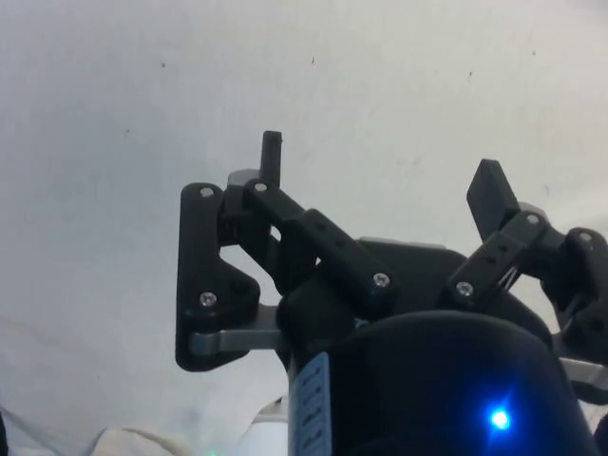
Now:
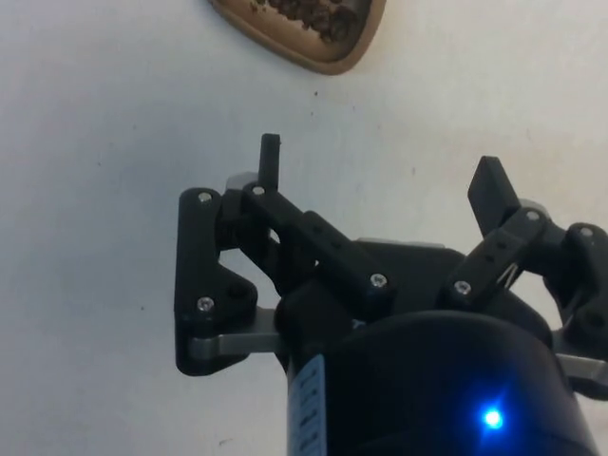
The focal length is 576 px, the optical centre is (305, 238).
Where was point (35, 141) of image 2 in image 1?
out of view
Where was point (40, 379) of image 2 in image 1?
[33, 208]
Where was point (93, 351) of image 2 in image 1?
[84, 178]
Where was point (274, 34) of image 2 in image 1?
out of view
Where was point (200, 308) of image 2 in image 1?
moved
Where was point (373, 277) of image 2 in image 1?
moved
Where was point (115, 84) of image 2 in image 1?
out of view
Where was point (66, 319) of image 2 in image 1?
[57, 143]
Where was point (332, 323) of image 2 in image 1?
moved
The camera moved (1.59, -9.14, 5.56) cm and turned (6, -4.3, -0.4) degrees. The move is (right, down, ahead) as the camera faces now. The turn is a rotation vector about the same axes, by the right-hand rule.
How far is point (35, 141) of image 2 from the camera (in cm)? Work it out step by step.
In image 1: out of view, so can't triangulate
Estimated depth ≈ 36.2 cm
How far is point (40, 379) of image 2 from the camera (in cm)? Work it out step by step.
In image 1: (33, 208)
Lens distortion: small
With the camera's turn undone = (33, 208) rotated by (-6, 4.3, 0.4) degrees = (84, 267)
Disparity in y = 267 − 379 = -112 px
Pixels from centre = 267 − 238 = 29 px
Depth = (focal length × move down − pixels from centre × move ahead) / disparity = (576 × (-9.14) − 29 × 5.56) / (-112) = (-5264.64 − 161.24) / (-112) = -5425.88 / (-112) = 48.4 cm
